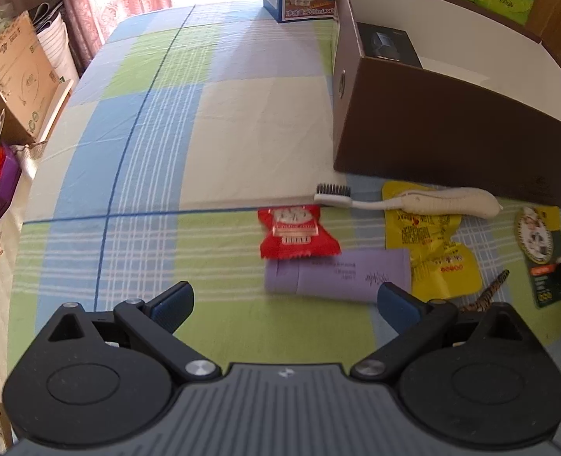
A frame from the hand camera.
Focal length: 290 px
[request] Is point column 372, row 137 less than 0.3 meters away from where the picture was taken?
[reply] yep
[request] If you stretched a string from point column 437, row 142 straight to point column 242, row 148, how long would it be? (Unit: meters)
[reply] about 0.172 meters
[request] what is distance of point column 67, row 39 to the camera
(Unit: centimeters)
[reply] about 83.1 centimeters
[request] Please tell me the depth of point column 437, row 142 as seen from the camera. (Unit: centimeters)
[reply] about 19.4 centimeters
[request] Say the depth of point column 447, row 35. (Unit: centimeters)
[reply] about 29.2 centimeters
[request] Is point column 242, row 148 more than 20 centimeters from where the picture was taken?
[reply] yep
